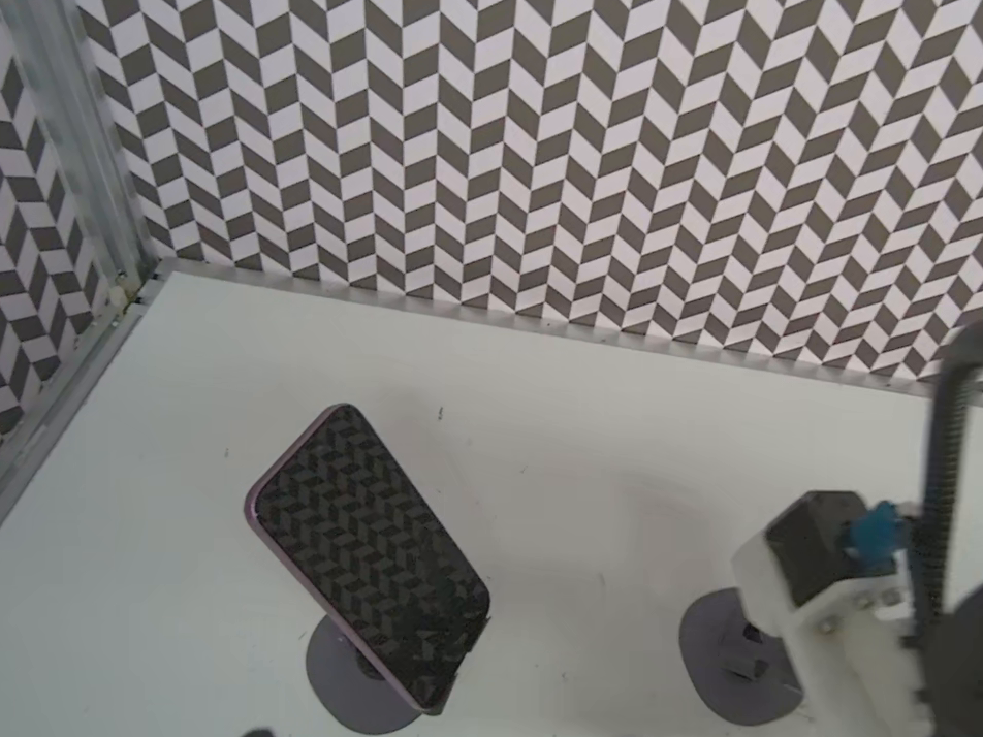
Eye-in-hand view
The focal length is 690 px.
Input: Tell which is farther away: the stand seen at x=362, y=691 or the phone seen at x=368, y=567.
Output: the stand
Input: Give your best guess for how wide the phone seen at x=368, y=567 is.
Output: approximately 2.9 inches
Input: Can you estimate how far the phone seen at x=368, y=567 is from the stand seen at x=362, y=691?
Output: approximately 4.2 inches
